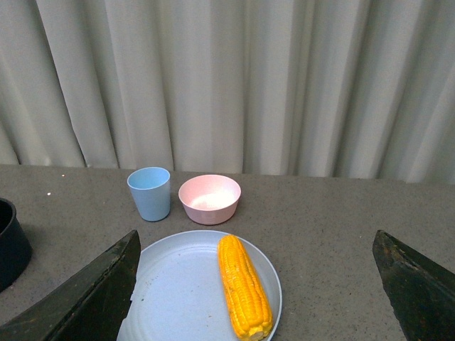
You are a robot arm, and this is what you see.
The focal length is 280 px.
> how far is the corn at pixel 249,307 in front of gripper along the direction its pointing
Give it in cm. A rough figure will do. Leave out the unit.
13
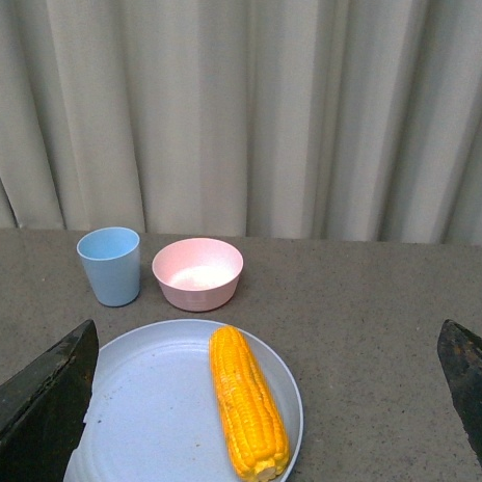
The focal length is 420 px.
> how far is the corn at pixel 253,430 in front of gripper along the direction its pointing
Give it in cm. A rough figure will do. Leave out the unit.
13
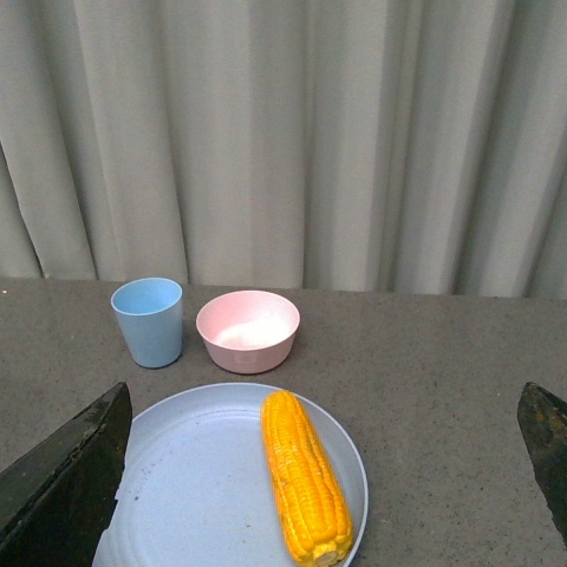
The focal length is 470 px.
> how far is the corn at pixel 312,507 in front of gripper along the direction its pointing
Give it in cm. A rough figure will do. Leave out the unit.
13
